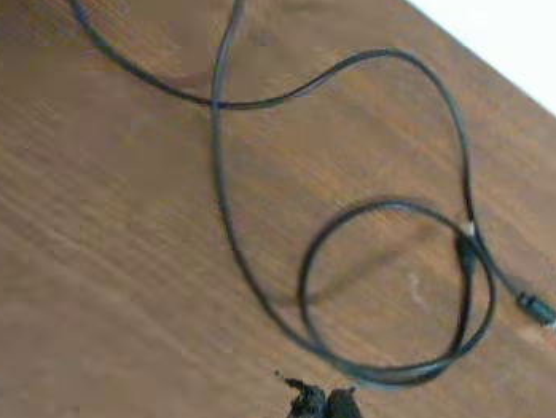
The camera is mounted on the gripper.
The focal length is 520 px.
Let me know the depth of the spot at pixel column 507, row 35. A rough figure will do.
31 cm
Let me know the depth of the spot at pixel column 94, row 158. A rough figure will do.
26 cm
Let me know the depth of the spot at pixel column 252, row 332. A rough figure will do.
25 cm
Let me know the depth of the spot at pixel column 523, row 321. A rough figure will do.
28 cm
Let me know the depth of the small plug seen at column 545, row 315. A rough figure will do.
28 cm
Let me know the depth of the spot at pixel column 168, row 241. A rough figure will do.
25 cm
